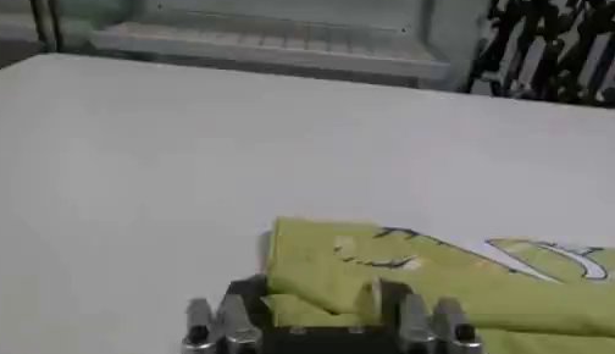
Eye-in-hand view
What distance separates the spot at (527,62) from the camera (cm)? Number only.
110.1
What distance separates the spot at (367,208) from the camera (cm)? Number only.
31.1
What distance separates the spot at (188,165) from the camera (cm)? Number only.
33.9
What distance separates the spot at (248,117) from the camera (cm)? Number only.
44.5
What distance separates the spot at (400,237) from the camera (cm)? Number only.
26.8
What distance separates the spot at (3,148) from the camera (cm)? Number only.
33.2
